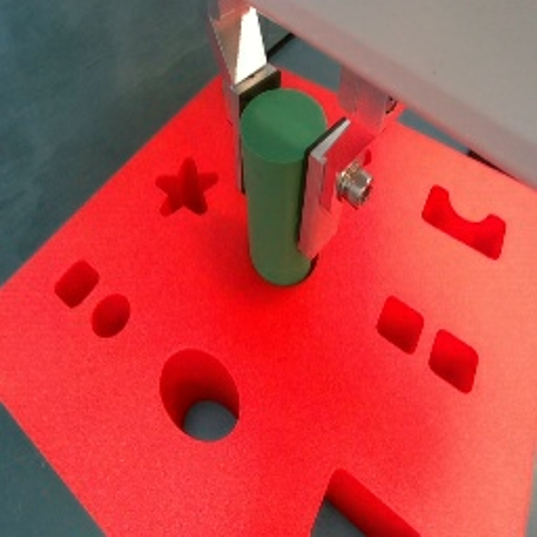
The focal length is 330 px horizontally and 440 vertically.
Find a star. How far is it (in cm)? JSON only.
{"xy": [187, 189], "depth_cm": 20.3}
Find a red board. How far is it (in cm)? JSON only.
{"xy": [395, 384], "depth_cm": 13.5}
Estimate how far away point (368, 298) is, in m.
0.154
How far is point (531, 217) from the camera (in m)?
0.176
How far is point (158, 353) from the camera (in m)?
0.143
